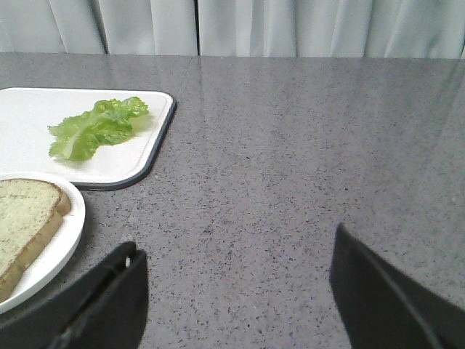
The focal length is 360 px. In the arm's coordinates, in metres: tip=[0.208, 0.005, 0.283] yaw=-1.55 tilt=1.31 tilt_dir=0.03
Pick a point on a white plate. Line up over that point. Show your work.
White plate: at (55, 254)
Where the gripper would land: below the picture
Error right in the picture ≈ -0.173 m
Error up in the picture ≈ 0.147 m
Picture right, in the arm's axes = (cos(yaw), sin(yaw)) = (cos(-1.55), sin(-1.55)) = (0.021, -1.000)
Picture up, in the arm's axes = (-sin(yaw), cos(yaw)) = (1.000, 0.021)
Move = error right × picture right + error up × picture up = -0.173 × (0.021, -1.000) + 0.147 × (1.000, 0.021) = (0.143, 0.176) m
Goal = tip + move = (0.208, 0.005) + (0.143, 0.176) = (0.351, 0.181) m
Distance to move = √(0.143² + 0.176²) = 0.227 m
Lined up before the move (within 0.02 m)? 0.227 ≥ 0.02, so no
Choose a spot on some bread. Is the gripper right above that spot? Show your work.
Bread: at (34, 205)
Where the gripper would land: below the picture
Error right in the picture ≈ -0.208 m
Error up in the picture ≈ 0.195 m
Picture right, in the arm's axes = (cos(yaw), sin(yaw)) = (cos(-1.55), sin(-1.55)) = (0.021, -1.000)
Picture up, in the arm's axes = (-sin(yaw), cos(yaw)) = (1.000, 0.021)
Move = error right × picture right + error up × picture up = -0.208 × (0.021, -1.000) + 0.195 × (1.000, 0.021) = (0.191, 0.212) m
Goal = tip + move = (0.208, 0.005) + (0.191, 0.212) = (0.399, 0.217) m
Distance to move = √(0.191² + 0.212²) = 0.285 m
Lined up (within 0.02 m)? 0.285 ≥ 0.02, so no
